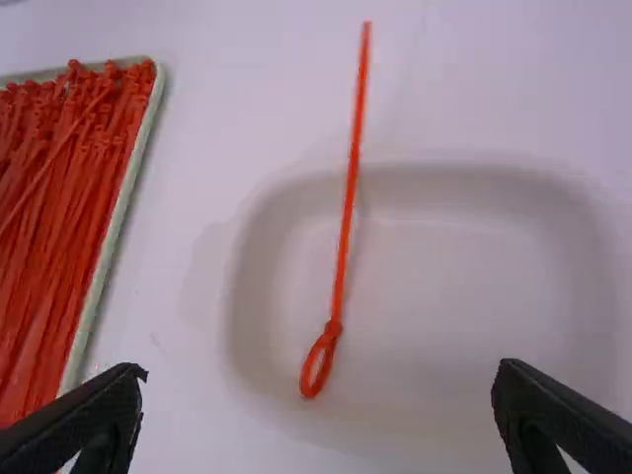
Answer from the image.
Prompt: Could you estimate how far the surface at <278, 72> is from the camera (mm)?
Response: Somewhere near 307 millimeters.

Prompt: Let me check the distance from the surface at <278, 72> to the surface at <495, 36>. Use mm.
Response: Approximately 158 millimeters.

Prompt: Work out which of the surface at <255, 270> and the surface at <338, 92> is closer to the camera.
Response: It's the surface at <255, 270>.

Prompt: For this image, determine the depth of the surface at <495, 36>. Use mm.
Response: Around 259 millimeters.

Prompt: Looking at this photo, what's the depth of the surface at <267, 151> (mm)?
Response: That's 285 millimeters.

